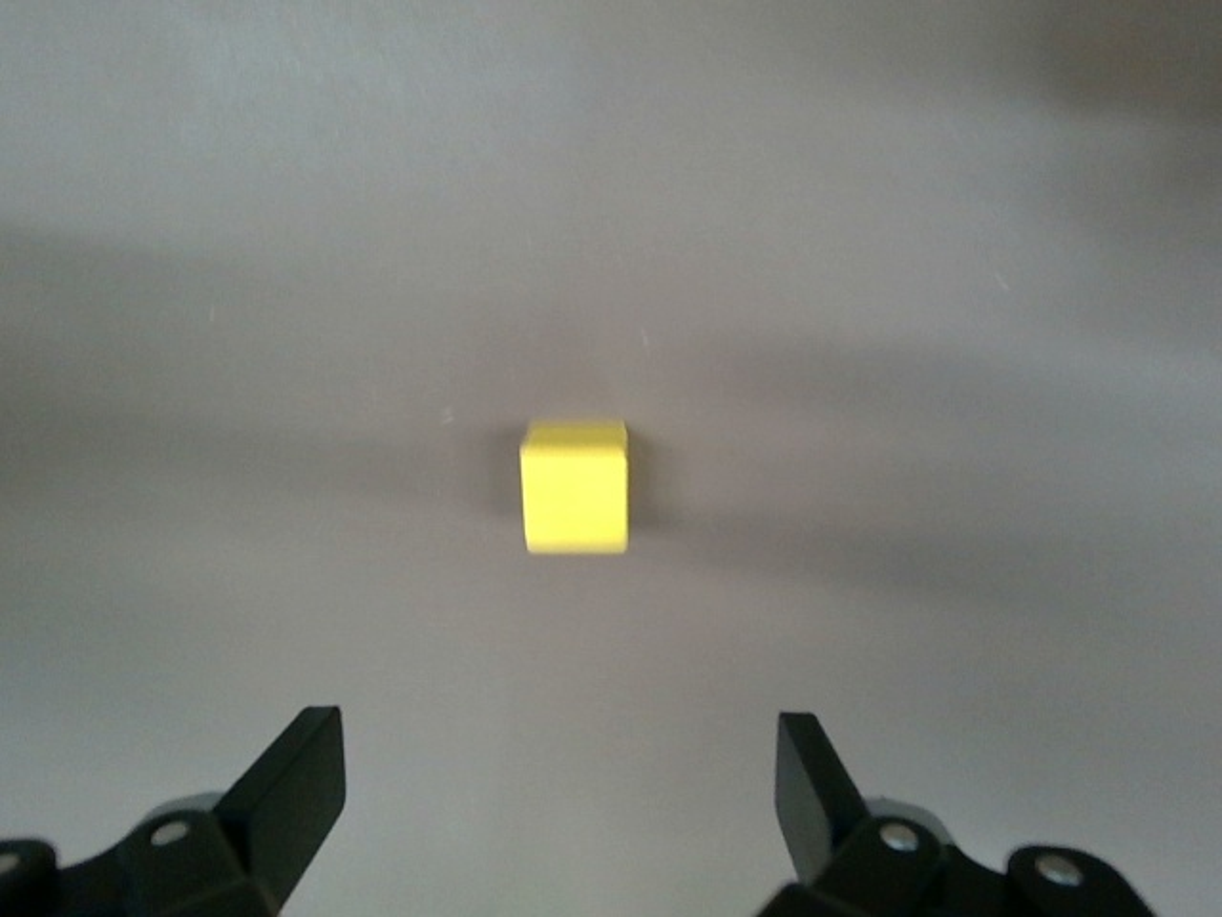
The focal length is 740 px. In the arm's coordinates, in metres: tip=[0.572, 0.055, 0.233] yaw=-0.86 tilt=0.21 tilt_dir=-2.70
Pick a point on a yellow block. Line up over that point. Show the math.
Yellow block: pixel (575, 463)
Going straight down, the gripper lands at: (611, 460)
Error right in the image ≈ -0.017 m
Error up in the image ≈ -0.001 m
Image right, in the arm's axes = (cos(yaw), sin(yaw)) = (cos(-0.86), sin(-0.86)) = (0.652, -0.758)
Image up, in the arm's axes = (-sin(yaw), cos(yaw)) = (0.758, 0.652)
Move = error right * image right + error up * image up = -0.017 * (0.652, -0.758) + (-0.001) * (0.758, 0.652) = (-0.012, 0.012) m
Goal = tip + move = (0.572, 0.055) + (-0.012, 0.012) = (0.560, 0.067) m
Length of the move = sqrt((-0.012)^2 + 0.012^2) = 0.017 m
Lined up already (within 0.02 m)? 0.017 < 0.02, so yes
